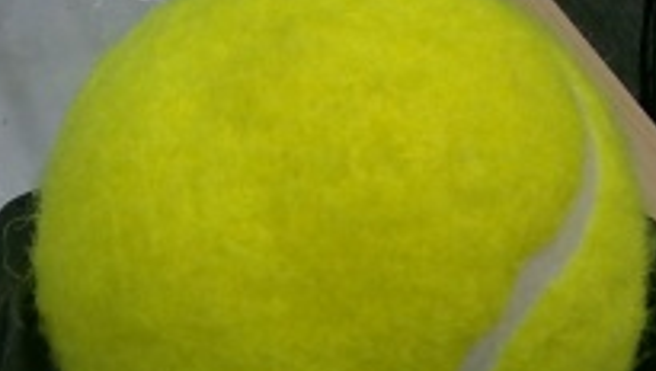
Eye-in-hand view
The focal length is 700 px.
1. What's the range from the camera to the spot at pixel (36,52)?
approximately 13.8 in
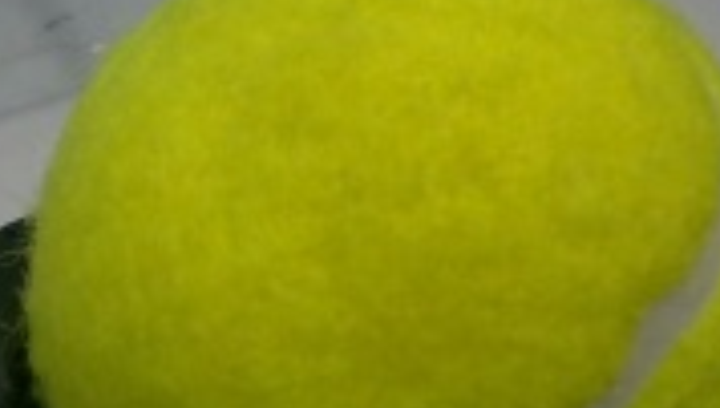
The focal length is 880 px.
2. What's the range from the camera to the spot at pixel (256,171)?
approximately 2.1 in
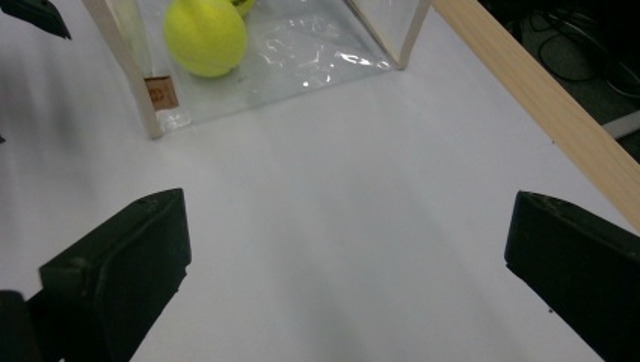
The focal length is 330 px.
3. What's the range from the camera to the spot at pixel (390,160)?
approximately 11.1 in
